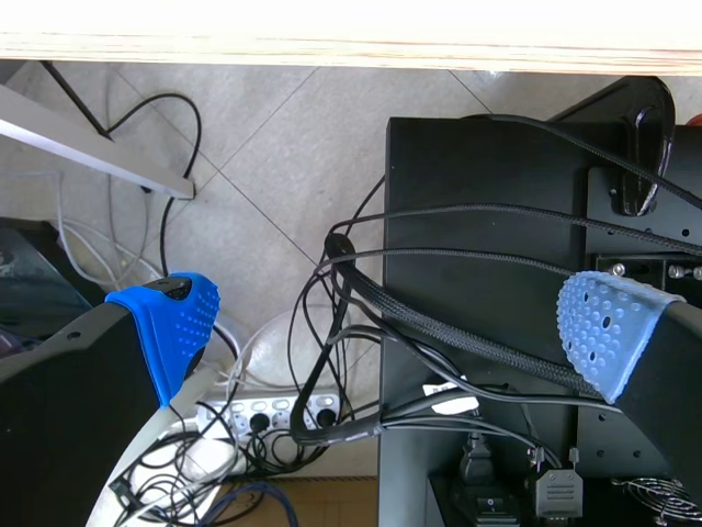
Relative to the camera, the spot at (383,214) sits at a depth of 347 millimeters.
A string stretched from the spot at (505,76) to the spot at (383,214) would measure 620 millimeters.
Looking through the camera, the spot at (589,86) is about 806 millimeters away.
